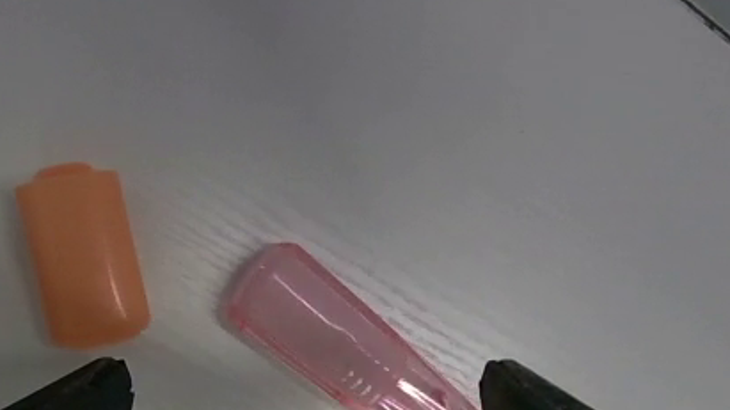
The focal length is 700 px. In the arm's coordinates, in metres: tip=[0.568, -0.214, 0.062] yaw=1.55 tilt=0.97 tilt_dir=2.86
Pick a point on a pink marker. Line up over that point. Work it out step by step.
Pink marker: at (283, 304)
Spot straight below the gripper: (260, 362)
Offset right in the picture ≈ 0.005 m
Offset up in the picture ≈ 0.015 m
Picture right, in the arm's axes = (cos(yaw), sin(yaw)) = (cos(1.55), sin(1.55)) = (0.021, 1.000)
Picture up, in the arm's axes = (-sin(yaw), cos(yaw)) = (-1.000, 0.021)
Move = offset right × picture right + offset up × picture up = 0.005 × (0.021, 1.000) + 0.015 × (-1.000, 0.021) = (-0.015, 0.005) m
Goal = tip + move = (0.568, -0.214) + (-0.015, 0.005) = (0.553, -0.209) m
Length of the move = √((-0.015)² + 0.005²) = 0.016 m
Already lined up (within 0.02 m)? 0.016 < 0.02, so yes
